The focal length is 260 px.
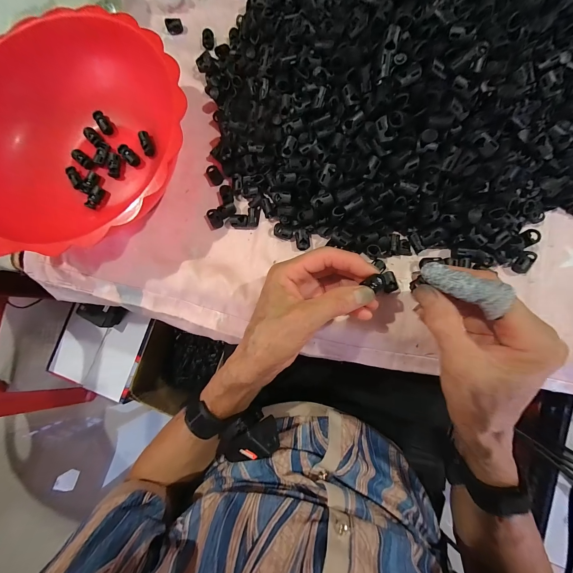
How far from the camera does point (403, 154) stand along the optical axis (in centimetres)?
22.2

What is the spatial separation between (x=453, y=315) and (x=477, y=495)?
177 mm

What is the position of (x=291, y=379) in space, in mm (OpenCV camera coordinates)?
(9, 150, 418)

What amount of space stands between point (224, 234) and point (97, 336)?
53.7 cm

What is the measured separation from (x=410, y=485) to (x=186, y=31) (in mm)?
597

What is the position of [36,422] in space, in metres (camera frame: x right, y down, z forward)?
(-0.756, 0.411, 0.787)

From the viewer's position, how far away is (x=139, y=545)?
0.191 meters

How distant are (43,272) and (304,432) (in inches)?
13.85

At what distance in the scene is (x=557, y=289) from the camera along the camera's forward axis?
0.787 ft

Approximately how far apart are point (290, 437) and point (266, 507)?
0.073 meters

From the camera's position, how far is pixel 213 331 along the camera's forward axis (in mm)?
283

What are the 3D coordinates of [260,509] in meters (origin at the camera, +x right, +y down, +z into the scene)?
(-0.021, 0.181, 0.212)

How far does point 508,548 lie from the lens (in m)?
0.232

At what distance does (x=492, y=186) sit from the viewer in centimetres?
22.7

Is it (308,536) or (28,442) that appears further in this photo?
(28,442)

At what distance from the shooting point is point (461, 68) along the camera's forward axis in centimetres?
19.8

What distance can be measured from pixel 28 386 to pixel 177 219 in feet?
3.160

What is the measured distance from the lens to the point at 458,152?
0.701ft

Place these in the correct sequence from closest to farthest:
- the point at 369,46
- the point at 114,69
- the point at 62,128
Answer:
the point at 369,46 → the point at 114,69 → the point at 62,128

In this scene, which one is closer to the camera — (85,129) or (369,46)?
(369,46)

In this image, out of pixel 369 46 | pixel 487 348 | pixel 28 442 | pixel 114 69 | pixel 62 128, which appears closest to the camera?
pixel 487 348

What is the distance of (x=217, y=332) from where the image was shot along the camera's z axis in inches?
11.13

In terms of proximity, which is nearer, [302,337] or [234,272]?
[302,337]
